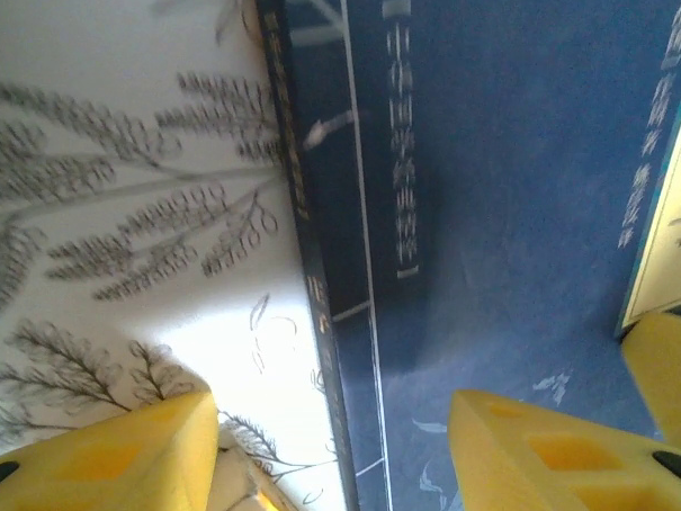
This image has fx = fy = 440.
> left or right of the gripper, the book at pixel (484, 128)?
right
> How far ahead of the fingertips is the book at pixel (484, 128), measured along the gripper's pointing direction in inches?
about 0.5 inches
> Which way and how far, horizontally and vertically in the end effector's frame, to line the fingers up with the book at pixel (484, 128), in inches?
right 1.1 inches / up 2.2 inches
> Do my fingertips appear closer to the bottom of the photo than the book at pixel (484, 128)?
yes
